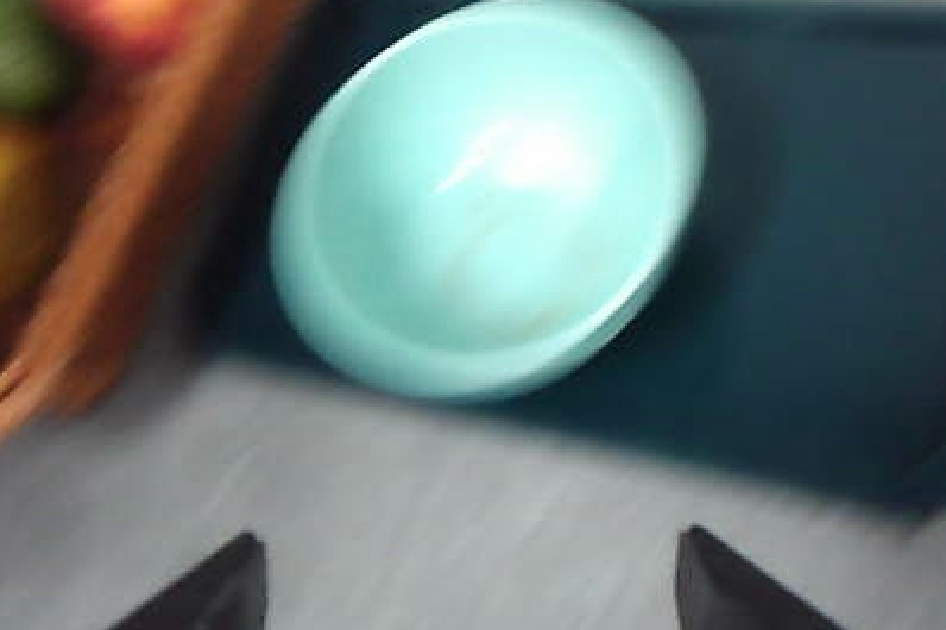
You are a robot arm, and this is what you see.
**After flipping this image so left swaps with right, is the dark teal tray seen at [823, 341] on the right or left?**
Left.

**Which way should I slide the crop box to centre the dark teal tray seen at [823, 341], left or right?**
Right.

